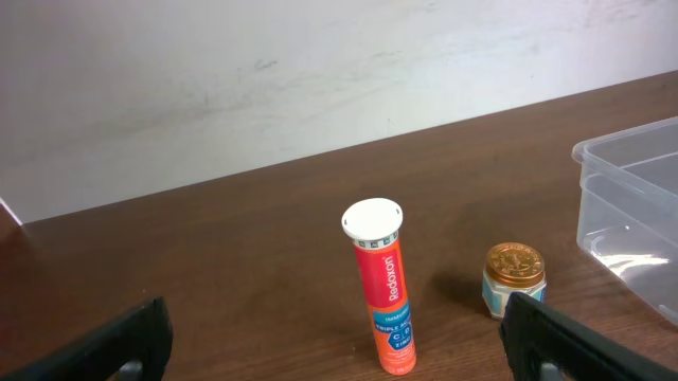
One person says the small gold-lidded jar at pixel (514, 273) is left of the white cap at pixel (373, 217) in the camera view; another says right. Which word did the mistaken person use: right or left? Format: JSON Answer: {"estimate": "left"}
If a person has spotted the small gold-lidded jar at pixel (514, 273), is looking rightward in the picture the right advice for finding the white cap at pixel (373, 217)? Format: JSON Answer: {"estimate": "no"}
